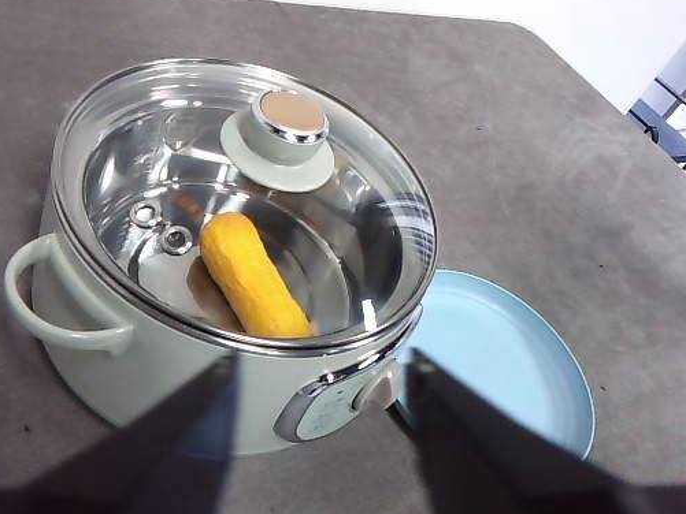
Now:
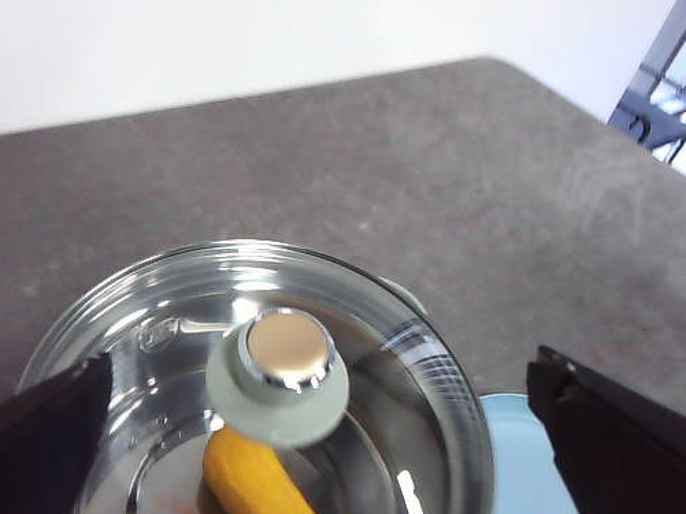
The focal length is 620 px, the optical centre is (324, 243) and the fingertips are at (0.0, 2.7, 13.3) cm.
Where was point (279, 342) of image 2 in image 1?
[286, 110]
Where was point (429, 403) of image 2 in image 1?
[396, 229]
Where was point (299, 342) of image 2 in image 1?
[301, 115]
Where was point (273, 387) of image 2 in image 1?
[275, 135]
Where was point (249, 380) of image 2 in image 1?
[258, 130]
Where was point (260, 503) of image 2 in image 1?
[242, 265]
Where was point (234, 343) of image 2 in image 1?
[249, 112]
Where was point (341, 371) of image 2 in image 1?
[328, 151]
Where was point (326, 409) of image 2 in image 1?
[311, 173]
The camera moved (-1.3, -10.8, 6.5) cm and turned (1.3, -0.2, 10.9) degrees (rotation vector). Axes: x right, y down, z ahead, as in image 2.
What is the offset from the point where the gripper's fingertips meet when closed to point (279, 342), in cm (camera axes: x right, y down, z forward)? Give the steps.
Match in image 1: (286, 110)
Lens distortion: small
With the camera's turn undone = (286, 110) rotated by (-1.3, 0.2, -10.9) degrees = (265, 134)
Shift in y = 134 - 342 = -208 px
Pixels from centre = 134 - 243 = -109 px
Depth = (focal length * move down - pixels from centre * move ahead) / shift = (620 * (-10.8) - (-109) * 6.5) / (-208) = (-6696 - (-708.5)) / (-208) = -5987.5 / (-208) = 28.8 cm
Right of the camera = (x - centre x) * depth / focal length = (279 - 324) * 28.8 / 620 = -2.1 cm
Down from the camera = (y - centre y) * depth / focal length = (342 - 243) * 28.8 / 620 = 4.6 cm
Offset = (right, down, depth) - fingertips = (-2.1, 4.6, 28.8) - (0.0, 2.7, 13.3) = (-2.1, 1.9, 15.5) cm
Between the fingers? no
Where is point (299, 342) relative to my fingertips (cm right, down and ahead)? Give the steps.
Match in image 1: (301, 115)
Lens distortion: small
With the camera's turn undone = (301, 115) rotated by (-1.3, 0.2, -10.9) degrees = (281, 136)
Shift in y = 136 - 342 = -206 px
Pixels from centre = 136 - 243 = -107 px
Depth = (focal length * move down - pixels from centre * move ahead) / shift = (620 * (-10.8) - (-107) * 6.5) / (-206) = (-6696 - (-695.5)) / (-206) = -6000.5 / (-206) = 29.1 cm
Right of the camera = (x - centre x) * depth / focal length = (299 - 324) * 29.1 / 620 = -1.2 cm
Down from the camera = (y - centre y) * depth / focal length = (342 - 243) * 29.1 / 620 = 4.6 cm
Offset = (right, down, depth) - fingertips = (-1.2, 4.6, 29.1) - (0.0, 2.7, 13.3) = (-1.2, 1.9, 15.8) cm
Between the fingers? no
